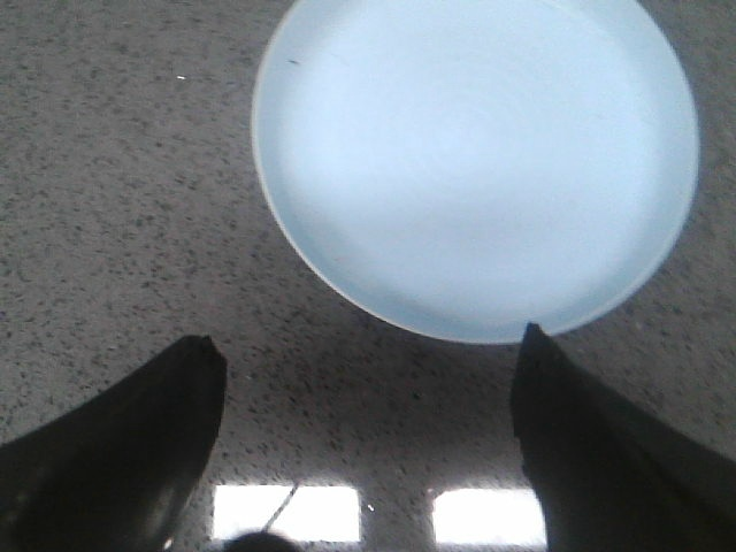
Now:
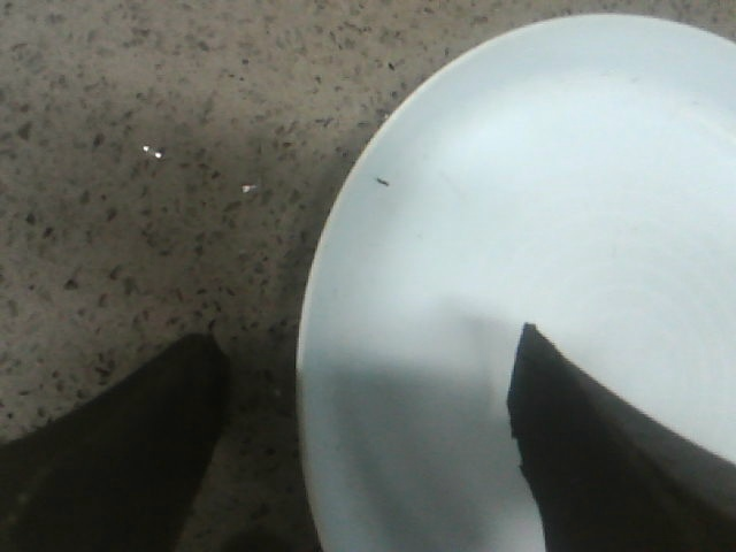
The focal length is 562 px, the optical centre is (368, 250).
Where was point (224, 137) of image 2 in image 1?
[218, 65]
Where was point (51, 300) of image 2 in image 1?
[149, 156]
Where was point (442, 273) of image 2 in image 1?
[343, 109]
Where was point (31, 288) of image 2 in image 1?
[140, 152]
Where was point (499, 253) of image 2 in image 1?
[377, 92]
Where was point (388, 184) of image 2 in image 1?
[297, 63]
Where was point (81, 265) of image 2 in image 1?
[160, 138]
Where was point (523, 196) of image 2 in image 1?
[388, 58]
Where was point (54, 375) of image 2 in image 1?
[156, 187]
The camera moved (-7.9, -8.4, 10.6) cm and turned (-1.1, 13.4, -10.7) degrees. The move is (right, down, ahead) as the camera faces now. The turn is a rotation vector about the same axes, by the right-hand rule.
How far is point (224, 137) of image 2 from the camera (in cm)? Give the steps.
In image 1: (218, 65)
Lens distortion: small
Without the rotation = (218, 65) rotated by (1.1, -13.4, 10.7) degrees = (108, -4)
Parallax in y = -4 - 137 = -141 px
Pixels from centre = -4 - 250 = -254 px
Depth = (focal length · move down - pixels from centre · move ahead) / parallax = (562 · (-8.4) - (-254) · 10.6) / (-141) = (-4720.8 - (-2692.4)) / (-141) = -2028.4 / (-141) = 14.4 cm
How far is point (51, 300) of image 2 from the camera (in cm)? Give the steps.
In image 1: (149, 156)
Lens distortion: small
Without the rotation = (149, 156) rotated by (1.1, -13.4, 10.7) degrees = (5, 74)
Parallax in y = 74 - 300 = -226 px
Pixels from centre = 74 - 250 = -176 px
Depth = (focal length · move down - pixels from centre · move ahead) / parallax = (562 · (-8.4) - (-176) · 10.6) / (-226) = (-4720.8 - (-1865.6)) / (-226) = -2855.2 / (-226) = 12.6 cm
